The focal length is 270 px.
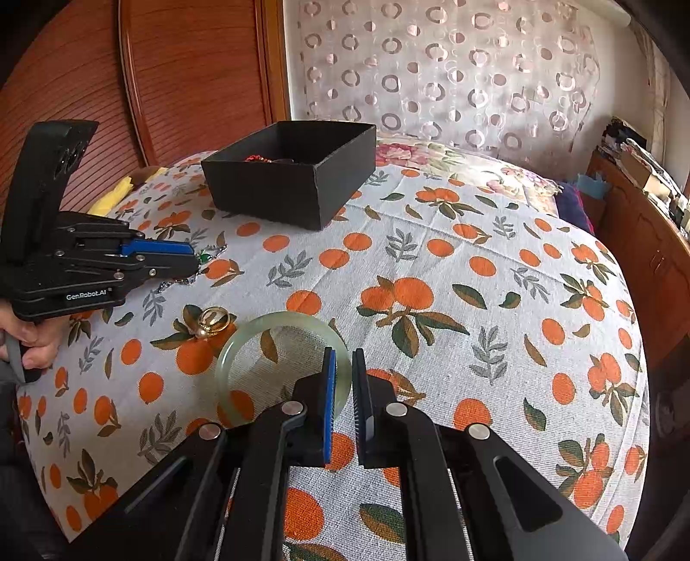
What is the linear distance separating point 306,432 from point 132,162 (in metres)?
1.03

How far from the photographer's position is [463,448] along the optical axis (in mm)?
63

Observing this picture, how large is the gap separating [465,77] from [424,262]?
195.3 centimetres

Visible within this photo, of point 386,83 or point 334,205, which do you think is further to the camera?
point 386,83

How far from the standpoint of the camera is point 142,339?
0.14 meters

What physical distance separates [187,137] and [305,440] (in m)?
1.12

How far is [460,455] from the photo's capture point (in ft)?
0.21

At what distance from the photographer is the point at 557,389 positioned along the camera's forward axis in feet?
0.36

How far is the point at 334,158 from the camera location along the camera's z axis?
0.590 feet

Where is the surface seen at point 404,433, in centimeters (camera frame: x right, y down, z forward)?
(1.8, 4.2, 6.9)

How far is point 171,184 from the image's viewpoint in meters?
0.31

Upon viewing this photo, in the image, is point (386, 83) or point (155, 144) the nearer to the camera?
point (155, 144)

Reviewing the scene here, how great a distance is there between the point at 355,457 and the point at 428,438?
5.4 cm

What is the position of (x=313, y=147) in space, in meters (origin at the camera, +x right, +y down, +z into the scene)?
(-0.034, -0.164, 0.272)

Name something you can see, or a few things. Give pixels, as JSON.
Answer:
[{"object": "pale jade bangle", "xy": [238, 342]}, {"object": "gold ring", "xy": [214, 320]}]

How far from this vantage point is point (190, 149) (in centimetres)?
81.2

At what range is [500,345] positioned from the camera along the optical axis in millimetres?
133

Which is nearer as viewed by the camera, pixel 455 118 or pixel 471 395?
pixel 471 395
